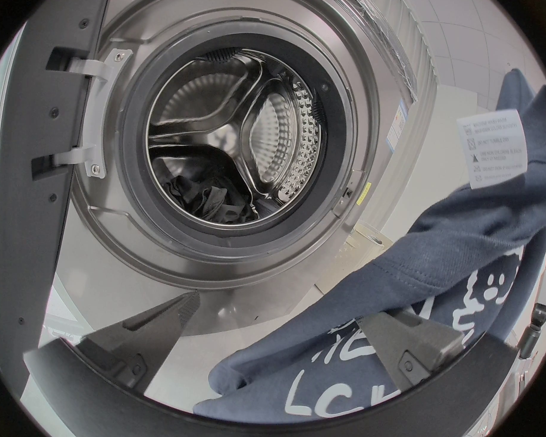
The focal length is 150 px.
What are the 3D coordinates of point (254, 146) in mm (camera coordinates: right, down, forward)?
(-57, -225, 452)

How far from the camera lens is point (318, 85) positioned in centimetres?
18.4

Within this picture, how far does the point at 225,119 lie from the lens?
366mm

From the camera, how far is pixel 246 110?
0.38m

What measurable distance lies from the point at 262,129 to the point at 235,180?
182 millimetres

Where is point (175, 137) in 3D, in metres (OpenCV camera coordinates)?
(-0.261, -0.217, 0.339)

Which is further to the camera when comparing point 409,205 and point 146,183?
point 409,205

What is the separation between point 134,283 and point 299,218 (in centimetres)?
31.1

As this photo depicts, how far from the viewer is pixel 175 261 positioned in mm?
202

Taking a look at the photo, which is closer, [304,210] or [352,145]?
[352,145]

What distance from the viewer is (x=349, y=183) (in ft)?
0.95

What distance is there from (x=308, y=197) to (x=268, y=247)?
0.13 meters

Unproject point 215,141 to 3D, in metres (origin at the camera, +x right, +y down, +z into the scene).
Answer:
(-0.160, -0.214, 0.385)

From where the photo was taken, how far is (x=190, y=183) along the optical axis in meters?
0.34

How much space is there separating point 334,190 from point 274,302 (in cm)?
32.6

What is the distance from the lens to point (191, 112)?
1.072 ft

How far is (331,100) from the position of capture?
0.630 feet

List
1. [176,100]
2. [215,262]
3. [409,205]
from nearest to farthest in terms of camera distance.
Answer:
[215,262] → [176,100] → [409,205]

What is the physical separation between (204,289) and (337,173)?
31.5 centimetres

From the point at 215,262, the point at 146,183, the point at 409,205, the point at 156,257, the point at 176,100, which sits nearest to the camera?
the point at 146,183

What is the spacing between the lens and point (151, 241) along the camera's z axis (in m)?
0.17

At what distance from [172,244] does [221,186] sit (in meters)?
0.23
